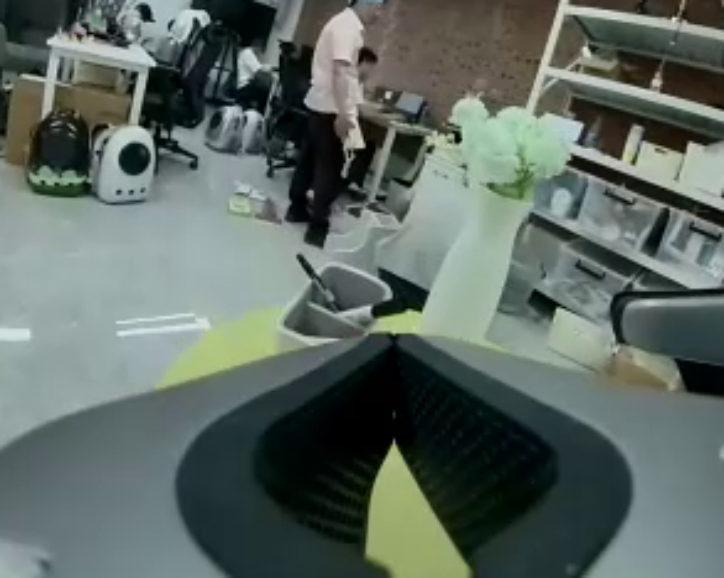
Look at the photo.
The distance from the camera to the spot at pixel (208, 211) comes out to 2.1 m.
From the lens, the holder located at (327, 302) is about 0.4 m away.
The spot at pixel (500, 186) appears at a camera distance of 0.4 m.
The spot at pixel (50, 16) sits 3.1 m from the camera.
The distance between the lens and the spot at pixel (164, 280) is 1.5 m.
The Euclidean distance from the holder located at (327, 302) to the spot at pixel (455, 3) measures 3.7 m.
